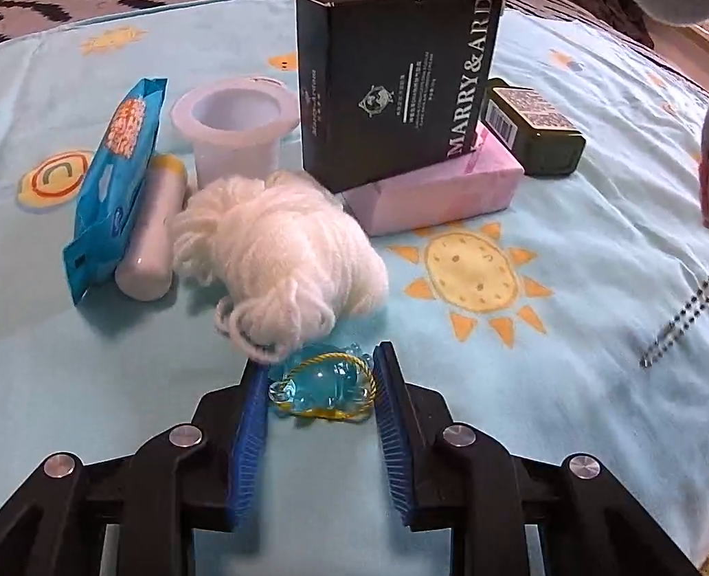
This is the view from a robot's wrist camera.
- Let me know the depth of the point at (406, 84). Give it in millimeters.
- About 126 mm
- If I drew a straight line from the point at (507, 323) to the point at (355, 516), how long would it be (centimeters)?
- About 8.6 cm
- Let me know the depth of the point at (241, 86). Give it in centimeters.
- About 14.9 cm
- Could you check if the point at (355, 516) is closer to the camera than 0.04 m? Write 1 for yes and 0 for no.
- 0
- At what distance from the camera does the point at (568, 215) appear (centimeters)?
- About 19.1 cm
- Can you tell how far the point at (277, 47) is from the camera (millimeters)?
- About 276 mm
